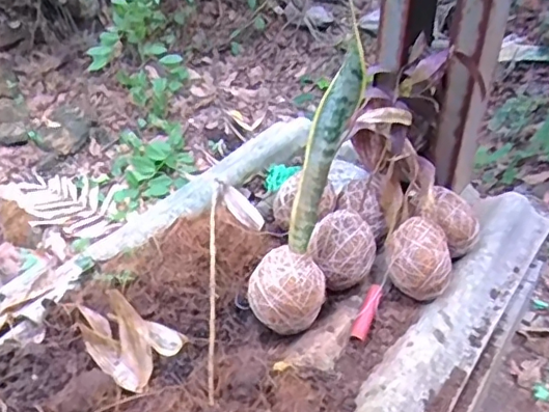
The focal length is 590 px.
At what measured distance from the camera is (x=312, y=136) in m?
0.49

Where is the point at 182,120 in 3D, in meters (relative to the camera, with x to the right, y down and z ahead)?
(-0.426, -0.393, 2.741)

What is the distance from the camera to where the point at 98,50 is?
2282mm

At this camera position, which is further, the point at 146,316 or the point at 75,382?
the point at 146,316

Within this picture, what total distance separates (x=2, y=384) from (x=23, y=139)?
2.20 m

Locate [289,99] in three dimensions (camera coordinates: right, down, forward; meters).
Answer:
(0.073, -0.533, 2.936)

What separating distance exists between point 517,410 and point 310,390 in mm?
990

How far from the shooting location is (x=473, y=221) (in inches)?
22.79

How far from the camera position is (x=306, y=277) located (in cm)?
49.7

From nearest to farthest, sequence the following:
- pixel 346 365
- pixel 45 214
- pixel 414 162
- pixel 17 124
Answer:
pixel 346 365
pixel 414 162
pixel 45 214
pixel 17 124

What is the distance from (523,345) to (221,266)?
107.0 centimetres

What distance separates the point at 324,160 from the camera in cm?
49.2

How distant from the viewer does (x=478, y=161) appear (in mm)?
2204

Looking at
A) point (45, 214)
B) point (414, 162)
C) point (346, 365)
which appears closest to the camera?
point (346, 365)

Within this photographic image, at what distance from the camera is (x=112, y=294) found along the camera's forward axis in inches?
19.23

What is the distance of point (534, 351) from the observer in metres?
1.36

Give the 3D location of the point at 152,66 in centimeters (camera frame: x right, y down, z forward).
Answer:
(-54.1, -61.6, 263.0)

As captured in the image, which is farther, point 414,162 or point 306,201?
point 414,162

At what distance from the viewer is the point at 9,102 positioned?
8.252ft

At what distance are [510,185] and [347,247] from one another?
5.968 ft

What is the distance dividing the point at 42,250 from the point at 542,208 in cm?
169.6

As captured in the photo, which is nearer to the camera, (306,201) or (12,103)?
(306,201)

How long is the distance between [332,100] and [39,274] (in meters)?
0.34
